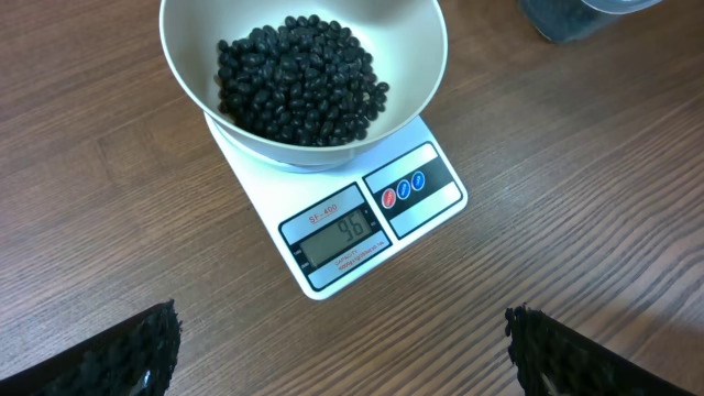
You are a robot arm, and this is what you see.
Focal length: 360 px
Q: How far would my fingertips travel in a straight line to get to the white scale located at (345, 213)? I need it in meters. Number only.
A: 0.172
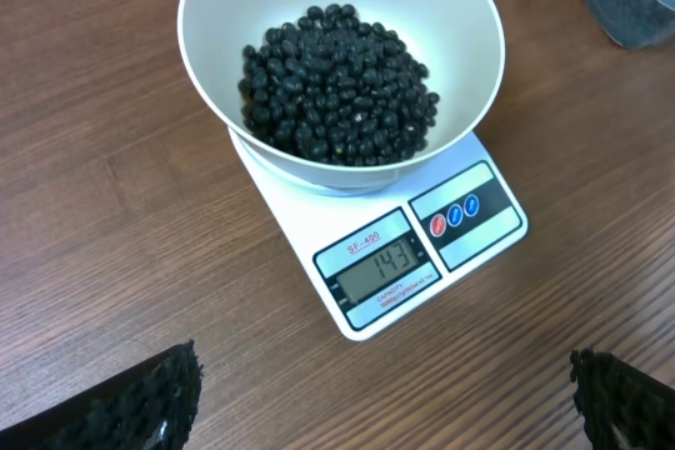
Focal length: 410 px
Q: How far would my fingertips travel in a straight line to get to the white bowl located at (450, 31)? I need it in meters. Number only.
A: 0.218
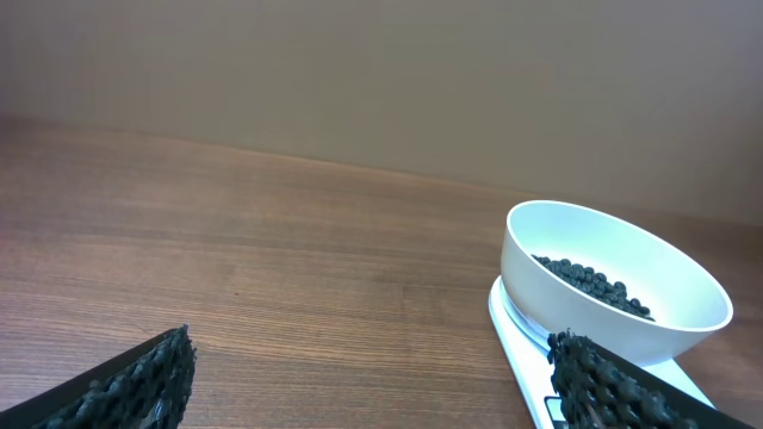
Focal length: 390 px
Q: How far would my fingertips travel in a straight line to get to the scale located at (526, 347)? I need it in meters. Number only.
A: 0.257
